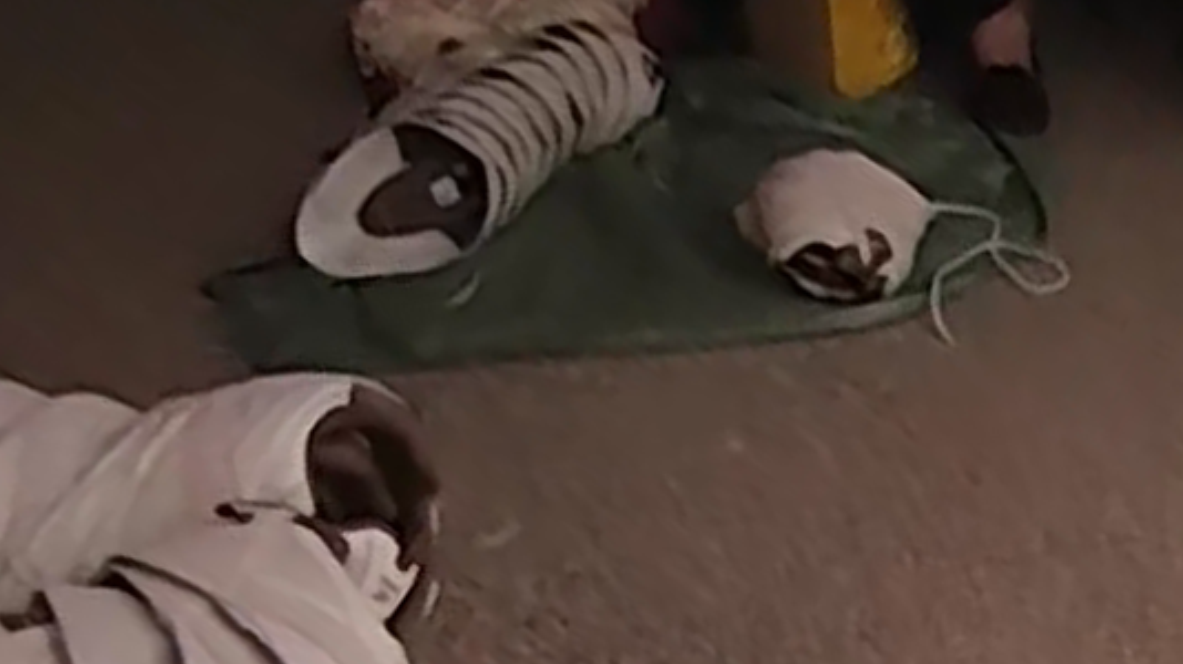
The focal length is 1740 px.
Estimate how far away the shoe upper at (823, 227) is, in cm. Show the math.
Opposite edges: (763, 173), (910, 276)
Real size ~ 16.9 cm
Apparent size = sqrt((910 - 763)**2 + (276 - 173)**2) = 179 px
Distance = focal length * real size / apparent size = 1740 * 16.9 / 179 = 164.3 cm
